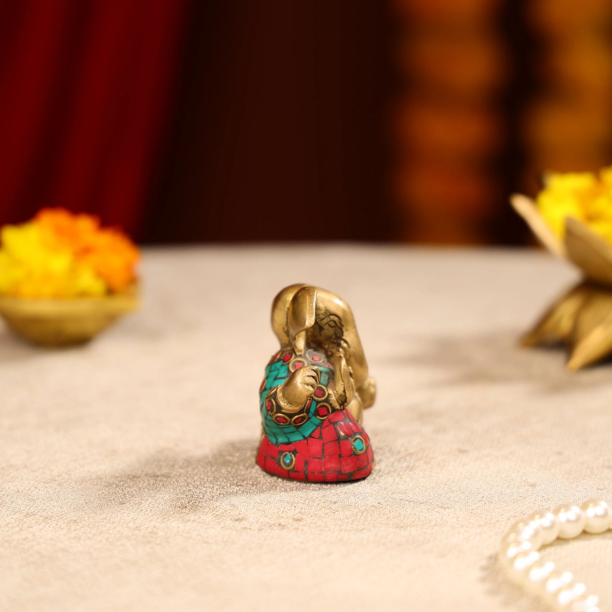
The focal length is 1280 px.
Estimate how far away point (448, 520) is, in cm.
42.9
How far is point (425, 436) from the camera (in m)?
0.512
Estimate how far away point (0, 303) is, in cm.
63.6
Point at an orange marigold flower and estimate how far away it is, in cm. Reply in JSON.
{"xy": [92, 245], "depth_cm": 64.6}
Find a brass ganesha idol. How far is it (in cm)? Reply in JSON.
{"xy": [316, 391], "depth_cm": 44.7}
